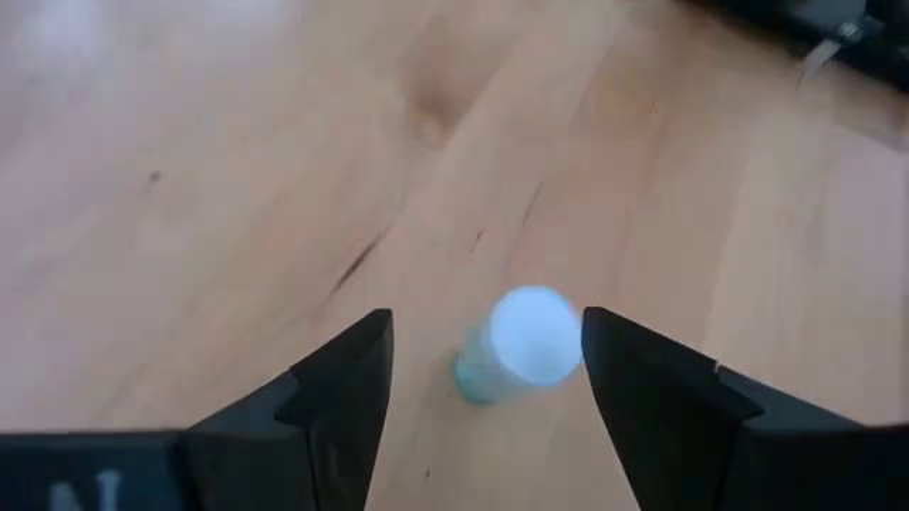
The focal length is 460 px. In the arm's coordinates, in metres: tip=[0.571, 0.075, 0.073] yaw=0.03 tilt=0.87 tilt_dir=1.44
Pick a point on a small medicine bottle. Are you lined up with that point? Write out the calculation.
Small medicine bottle: at (519, 348)
Going straight down, the gripper lands at: (482, 350)
Gap right in the picture ≈ 0.009 m
Gap up in the picture ≈ 0.000 m
Picture right, in the arm's axes = (cos(yaw), sin(yaw)) = (cos(0.03), sin(0.03)) = (1.000, 0.030)
Picture up, in the arm's axes = (-sin(yaw), cos(yaw)) = (-0.030, 1.000)
Move = gap right × picture right + gap up × picture up = 0.009 × (1.000, 0.030) + 0.000 × (-0.030, 1.000) = (0.009, 0.000) m
New position = tip + move = (0.571, 0.075) + (0.009, 0.000) = (0.580, 0.075) m
Distance to move = √(0.009² + 0.000²) = 0.009 m
Lined up (within 0.02 m)? 0.009 < 0.02, so yes
